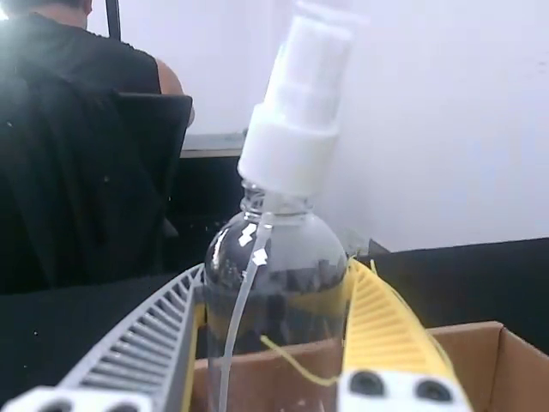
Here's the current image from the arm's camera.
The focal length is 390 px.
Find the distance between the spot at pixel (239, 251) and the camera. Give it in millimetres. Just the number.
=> 109
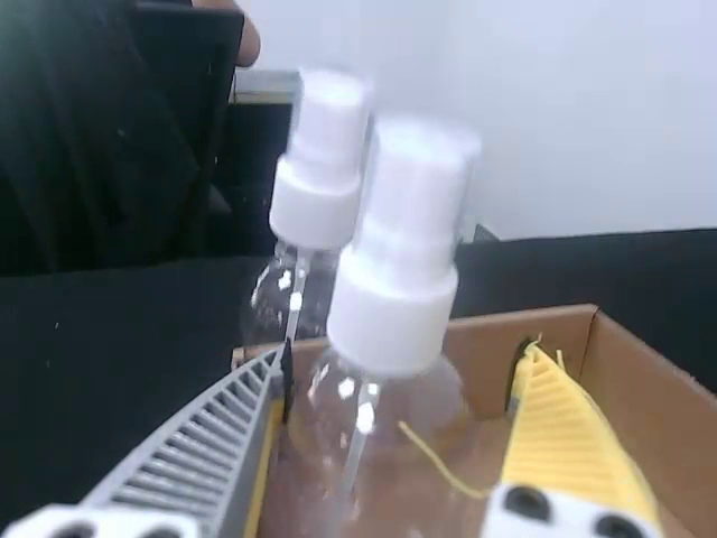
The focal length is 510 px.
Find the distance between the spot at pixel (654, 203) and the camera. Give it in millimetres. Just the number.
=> 815
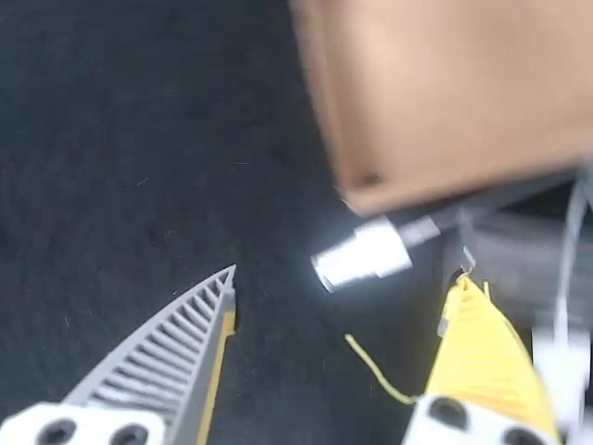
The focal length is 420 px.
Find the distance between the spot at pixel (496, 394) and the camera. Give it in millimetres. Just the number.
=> 85
